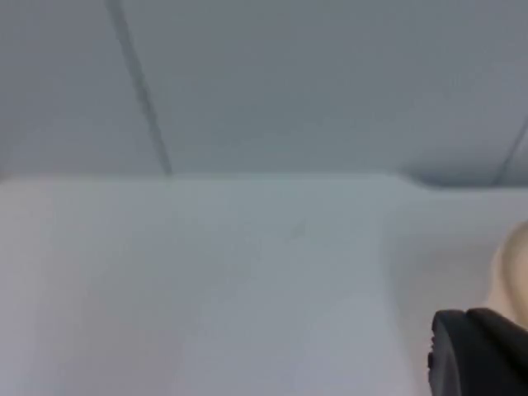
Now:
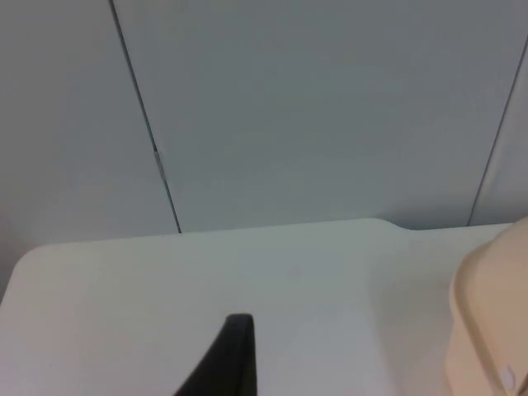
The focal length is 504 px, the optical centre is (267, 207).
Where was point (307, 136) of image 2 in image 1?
[317, 75]
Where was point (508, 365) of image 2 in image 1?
out of view
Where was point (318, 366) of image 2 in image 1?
[313, 343]
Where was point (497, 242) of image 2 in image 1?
out of view
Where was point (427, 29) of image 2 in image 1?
out of view
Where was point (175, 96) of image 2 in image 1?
[158, 15]
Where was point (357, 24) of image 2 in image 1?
out of view
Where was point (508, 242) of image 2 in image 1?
out of view
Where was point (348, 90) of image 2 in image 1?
[373, 20]
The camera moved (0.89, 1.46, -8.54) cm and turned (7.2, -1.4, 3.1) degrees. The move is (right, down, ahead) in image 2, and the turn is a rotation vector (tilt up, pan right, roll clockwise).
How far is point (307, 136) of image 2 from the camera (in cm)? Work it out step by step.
Match in image 1: (317, 75)
Lens distortion: small
Without the rotation = (317, 75) rotated by (-7.2, 1.4, -3.1) degrees = (323, 138)
Shift in x = 323 − 307 = 16 px
Pixels from centre = 323 − 267 = 56 px
Depth = (focal length × move right − pixels from centre × move ahead) ÷ shift = (504 × 0.89 − 56 × (-8.54)) ÷ 16 = (448.56 − (-478.24)) ÷ 16 = 926.8 ÷ 16 = 57.9 cm
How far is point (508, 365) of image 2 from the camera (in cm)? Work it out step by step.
Match in image 1: out of view, so can't triangulate
Depth ≈ 37.2 cm
